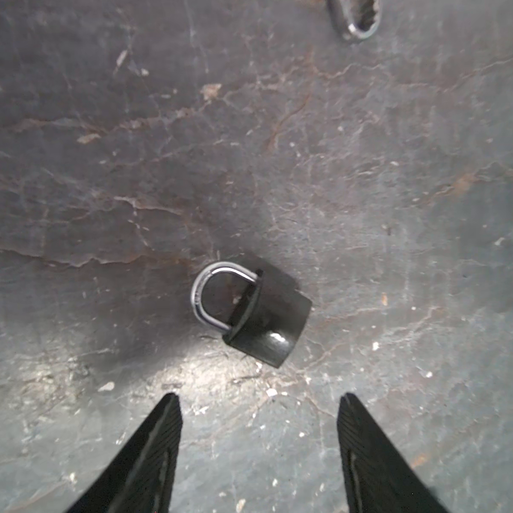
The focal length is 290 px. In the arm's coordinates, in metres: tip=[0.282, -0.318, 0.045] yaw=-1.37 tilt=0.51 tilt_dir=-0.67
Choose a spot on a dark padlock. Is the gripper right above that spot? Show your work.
Dark padlock: at (270, 314)
Spot straight below the gripper: (223, 360)
Error right in the picture ≈ 0.017 m
Error up in the picture ≈ 0.022 m
Picture right, in the arm's axes = (cos(yaw), sin(yaw)) = (cos(-1.37), sin(-1.37)) = (0.199, -0.980)
Picture up, in the arm's axes = (-sin(yaw), cos(yaw)) = (0.980, 0.199)
Move = error right × picture right + error up × picture up = 0.017 × (0.199, -0.980) + 0.022 × (0.980, 0.199) = (0.025, -0.012) m
Target = tip + move = (0.282, -0.318) + (0.025, -0.012) = (0.307, -0.330) m
Length of the move = √(0.025² + (-0.012)²) = 0.028 m
Lined up (within 0.02 m)? 0.028 ≥ 0.02, so no
